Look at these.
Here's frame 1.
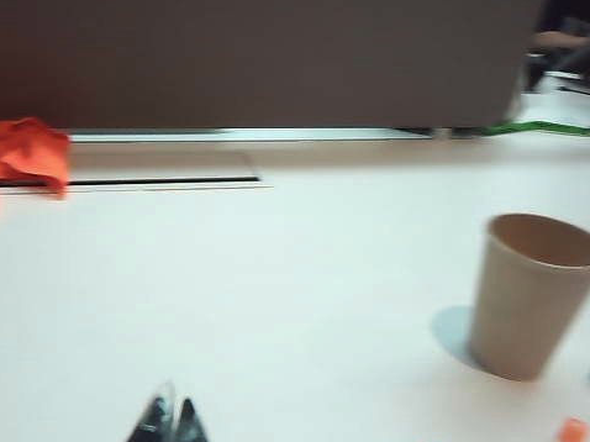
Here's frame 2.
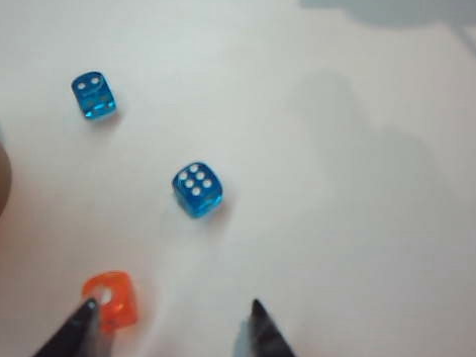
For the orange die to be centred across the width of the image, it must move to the right.
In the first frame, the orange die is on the right.
